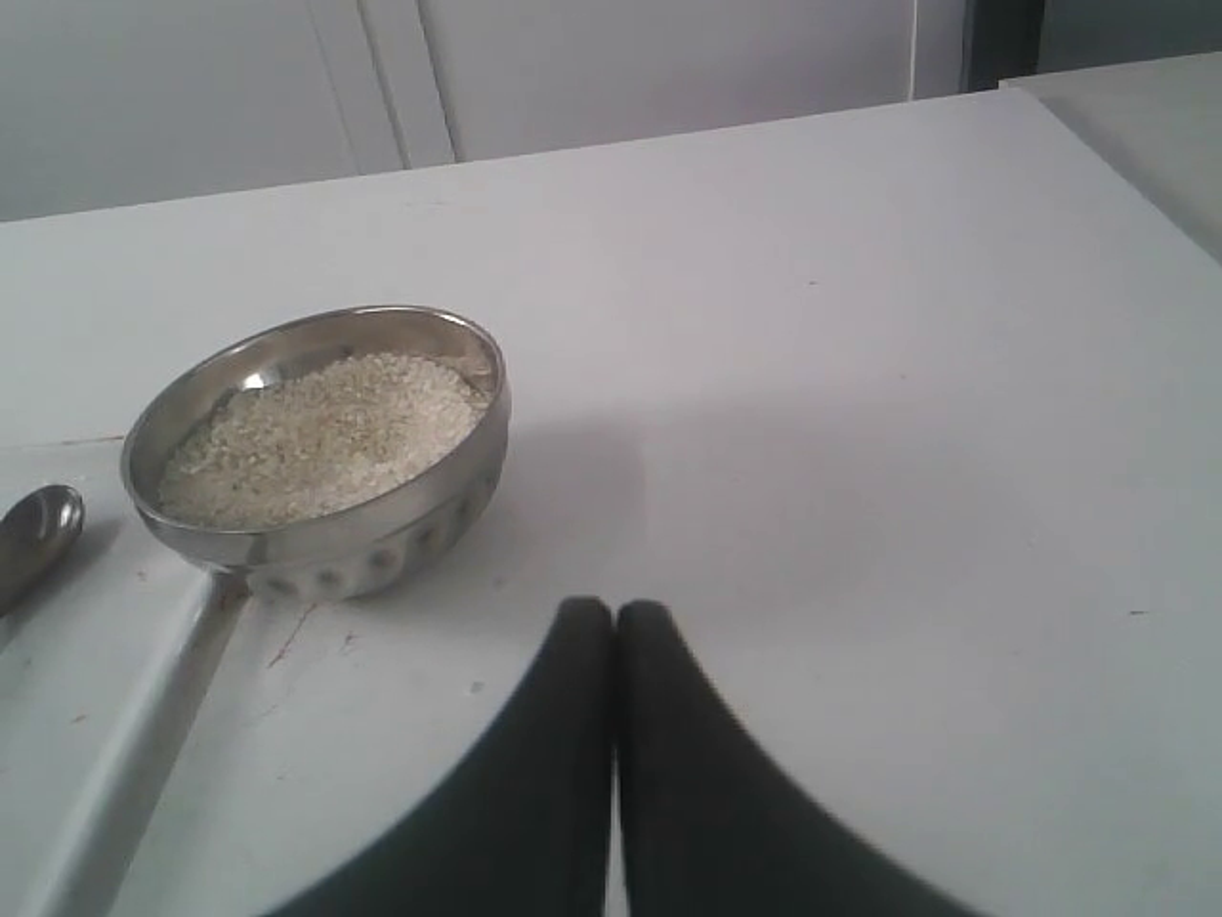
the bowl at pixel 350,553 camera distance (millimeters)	315
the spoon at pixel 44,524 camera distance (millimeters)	400
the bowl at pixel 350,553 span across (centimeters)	13.3
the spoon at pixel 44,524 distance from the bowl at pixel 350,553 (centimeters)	17.3
